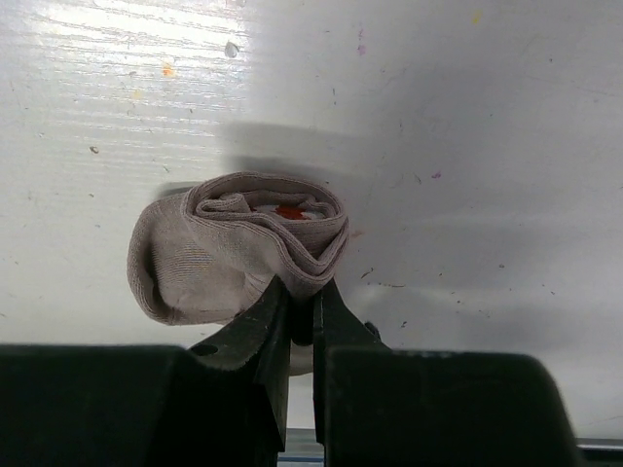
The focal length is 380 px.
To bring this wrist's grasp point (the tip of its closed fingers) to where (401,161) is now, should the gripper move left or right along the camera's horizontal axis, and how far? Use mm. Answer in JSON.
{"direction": "right", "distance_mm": 35}

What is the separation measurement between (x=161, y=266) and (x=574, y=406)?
0.33m

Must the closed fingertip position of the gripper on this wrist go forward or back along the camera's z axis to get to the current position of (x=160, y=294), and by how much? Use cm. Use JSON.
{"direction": "forward", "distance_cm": 2.5}

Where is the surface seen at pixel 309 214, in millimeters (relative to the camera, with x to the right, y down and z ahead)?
(-4, -6, 145)

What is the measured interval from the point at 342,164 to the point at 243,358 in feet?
0.29

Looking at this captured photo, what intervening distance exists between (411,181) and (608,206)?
8.3 cm

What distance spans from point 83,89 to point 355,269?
0.414ft

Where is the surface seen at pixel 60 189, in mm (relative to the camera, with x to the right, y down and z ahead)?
(-100, -16, 146)

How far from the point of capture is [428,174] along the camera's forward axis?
0.463 feet

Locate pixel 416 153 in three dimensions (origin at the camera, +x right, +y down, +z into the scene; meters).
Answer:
(0.034, -0.028, 0.134)

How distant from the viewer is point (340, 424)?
30mm

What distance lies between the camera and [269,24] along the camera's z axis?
10.5 cm

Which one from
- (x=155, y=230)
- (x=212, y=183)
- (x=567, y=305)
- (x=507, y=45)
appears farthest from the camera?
(x=567, y=305)

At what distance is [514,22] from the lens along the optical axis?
0.342 feet

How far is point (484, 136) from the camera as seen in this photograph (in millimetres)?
130

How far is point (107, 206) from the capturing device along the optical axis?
152 millimetres

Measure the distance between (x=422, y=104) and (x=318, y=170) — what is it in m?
0.04

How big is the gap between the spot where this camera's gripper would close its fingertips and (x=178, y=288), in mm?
63

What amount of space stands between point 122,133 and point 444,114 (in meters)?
0.11

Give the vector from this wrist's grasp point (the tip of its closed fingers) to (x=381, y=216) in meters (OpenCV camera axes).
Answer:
(0.030, -0.025, 0.007)

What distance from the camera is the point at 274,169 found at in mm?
140

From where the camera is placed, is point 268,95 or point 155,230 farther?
point 155,230

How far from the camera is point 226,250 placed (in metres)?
0.14

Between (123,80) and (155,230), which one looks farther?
(155,230)

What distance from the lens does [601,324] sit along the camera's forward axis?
21.6 centimetres

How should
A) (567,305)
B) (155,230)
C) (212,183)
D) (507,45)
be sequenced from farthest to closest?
(567,305) → (155,230) → (212,183) → (507,45)

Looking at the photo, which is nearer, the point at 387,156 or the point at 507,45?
the point at 507,45
